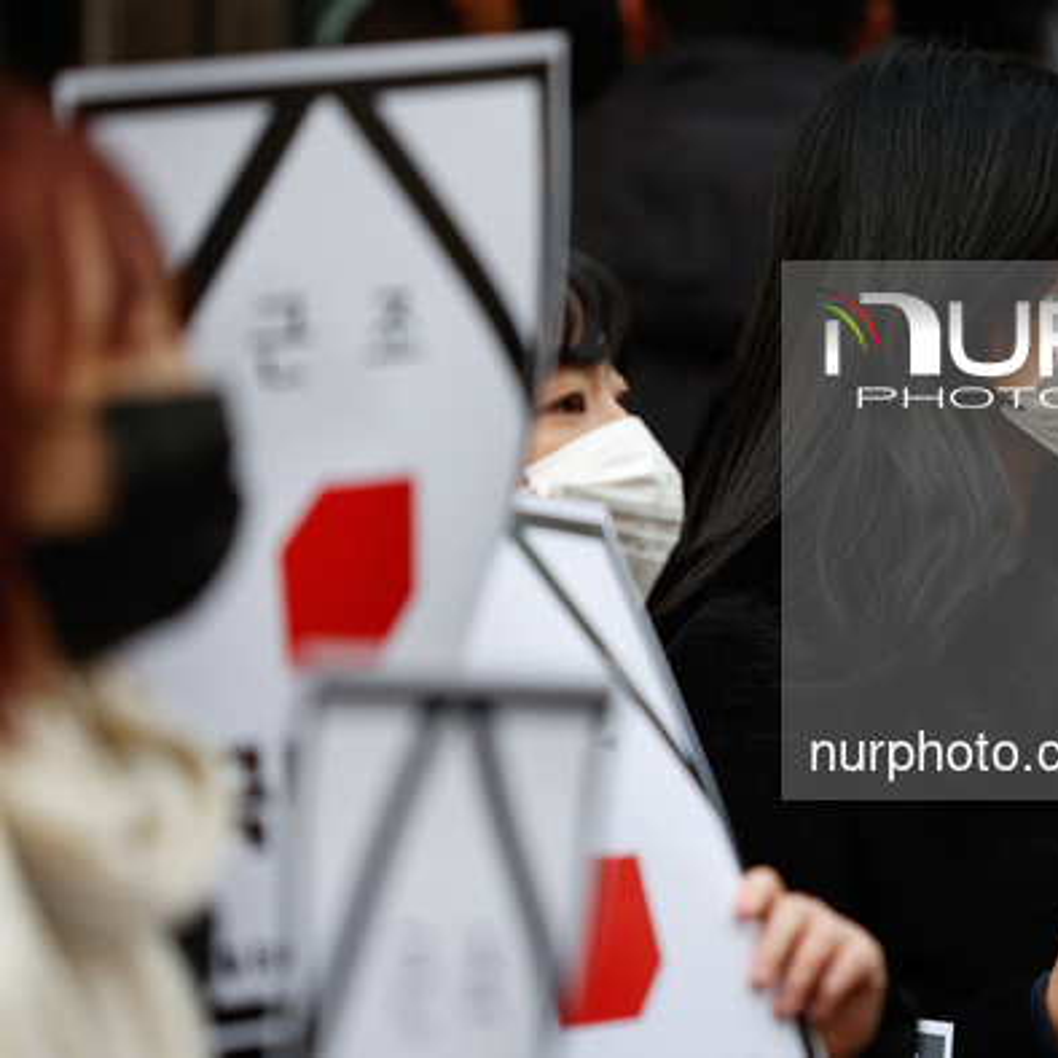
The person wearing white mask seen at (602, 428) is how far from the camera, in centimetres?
Approximately 166.8 cm
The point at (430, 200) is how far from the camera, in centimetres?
Approximately 101.0 cm
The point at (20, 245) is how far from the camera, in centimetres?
Approximately 87.4 cm
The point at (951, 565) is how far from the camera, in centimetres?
Approximately 144.1 cm
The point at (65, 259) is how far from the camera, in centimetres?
Approximately 88.4 cm
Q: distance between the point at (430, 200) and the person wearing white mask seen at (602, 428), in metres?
Approximately 0.661 m
